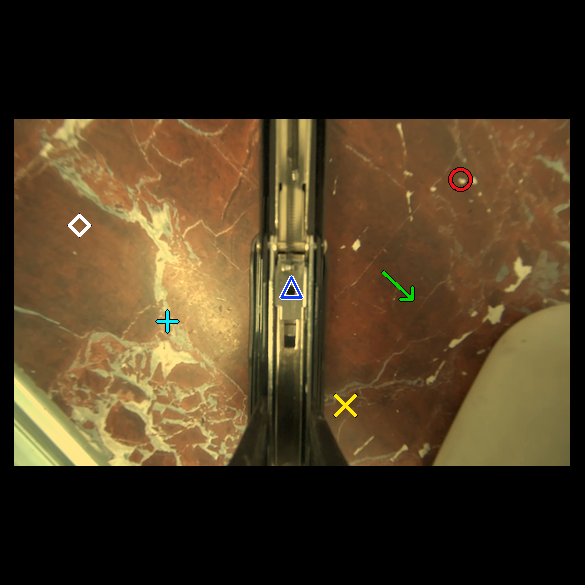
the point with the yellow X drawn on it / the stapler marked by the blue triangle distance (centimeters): 7.7
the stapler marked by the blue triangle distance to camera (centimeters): 7.4
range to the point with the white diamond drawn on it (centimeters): 9.7
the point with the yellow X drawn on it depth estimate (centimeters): 11.0
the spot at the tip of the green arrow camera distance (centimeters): 10.3
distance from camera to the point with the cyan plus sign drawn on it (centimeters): 10.3
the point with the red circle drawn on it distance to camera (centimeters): 9.7
